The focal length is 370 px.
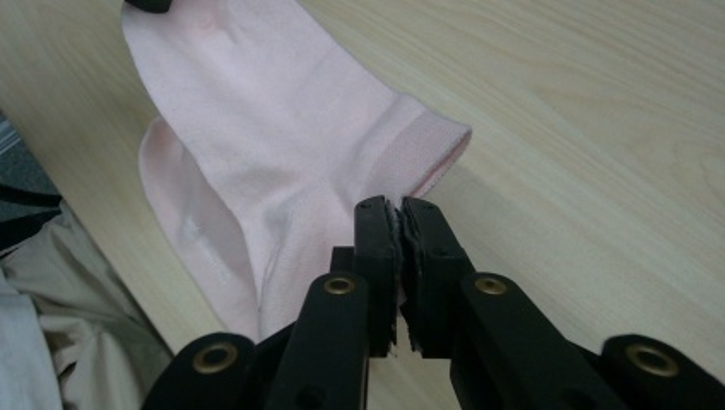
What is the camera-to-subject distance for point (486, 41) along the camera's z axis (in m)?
0.232

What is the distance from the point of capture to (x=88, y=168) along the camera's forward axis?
23.7 centimetres

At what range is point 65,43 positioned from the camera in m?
0.280

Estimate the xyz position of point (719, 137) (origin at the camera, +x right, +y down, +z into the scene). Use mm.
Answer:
(187, -35, 193)

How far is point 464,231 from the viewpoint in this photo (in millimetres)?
193

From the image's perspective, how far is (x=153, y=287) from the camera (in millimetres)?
203

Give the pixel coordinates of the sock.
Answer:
[282, 146]

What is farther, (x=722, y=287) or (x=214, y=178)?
(x=722, y=287)

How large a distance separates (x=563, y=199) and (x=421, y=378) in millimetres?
115

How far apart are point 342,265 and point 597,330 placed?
14.8 centimetres

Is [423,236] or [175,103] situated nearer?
[423,236]

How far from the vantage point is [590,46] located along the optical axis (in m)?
0.222

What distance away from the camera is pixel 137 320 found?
10.82 inches

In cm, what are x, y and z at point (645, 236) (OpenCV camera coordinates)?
(13.9, 1.6, 18.1)

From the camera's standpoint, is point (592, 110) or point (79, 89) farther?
point (79, 89)

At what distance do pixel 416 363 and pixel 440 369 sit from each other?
1.1 cm

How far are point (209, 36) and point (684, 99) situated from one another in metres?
0.247

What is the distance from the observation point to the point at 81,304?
0.260 m
